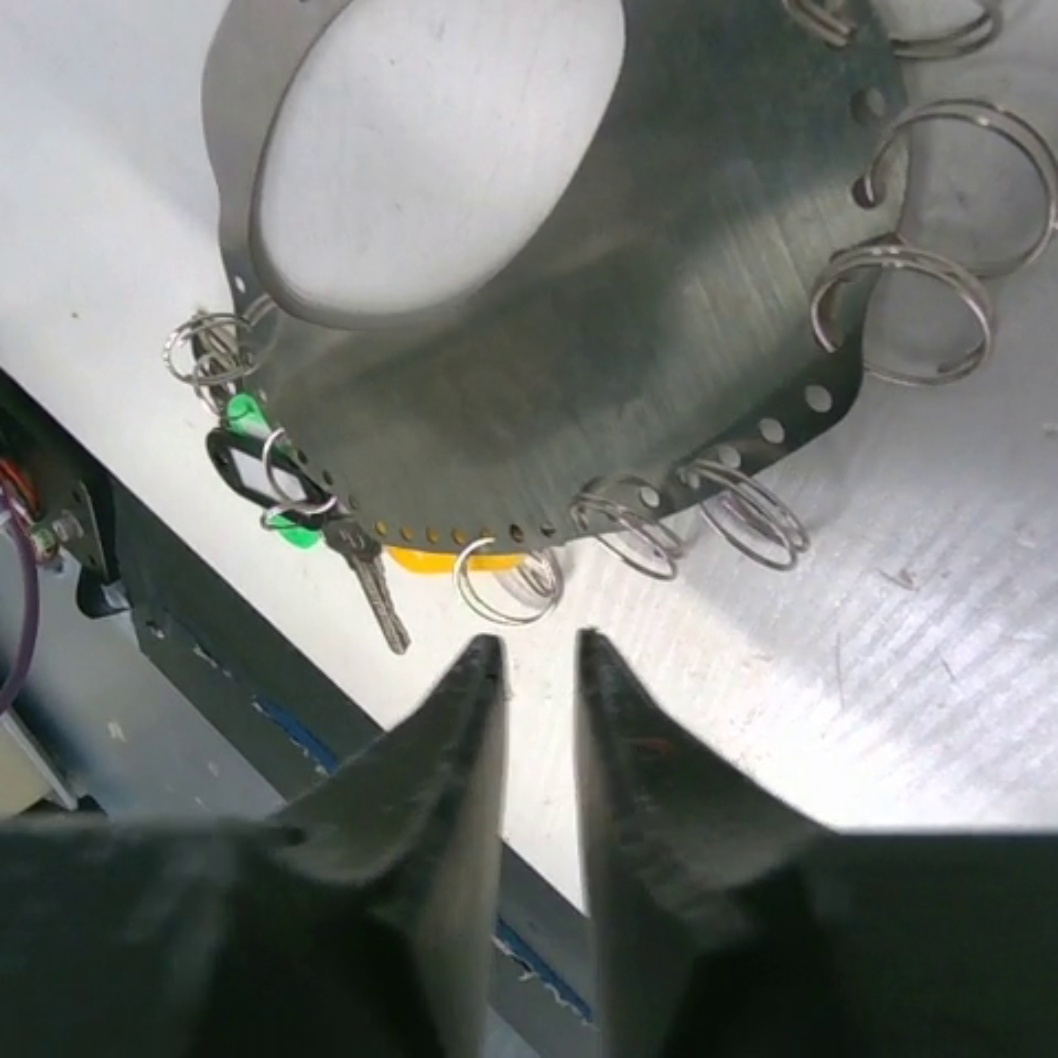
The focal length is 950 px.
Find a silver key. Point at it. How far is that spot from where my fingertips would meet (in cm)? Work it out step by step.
Where the fingertips would meet: at (540, 651), depth: about 14.9 cm
Silver key: at (362, 552), depth: about 24.5 cm
Forward = object depth - fingertip depth = 24.5 - 14.9 = 9.6 cm
Right of the fingertips: about -4.7 cm
Down from the fingertips: about -1.4 cm
Total distance = sqrt(forward^2 + right^2 + down^2) = sqrt(9.6^2 + (-4.7)^2 + (-1.4)^2) = 10.8 cm
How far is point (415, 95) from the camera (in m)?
0.16
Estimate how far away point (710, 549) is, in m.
0.17
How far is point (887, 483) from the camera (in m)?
0.14
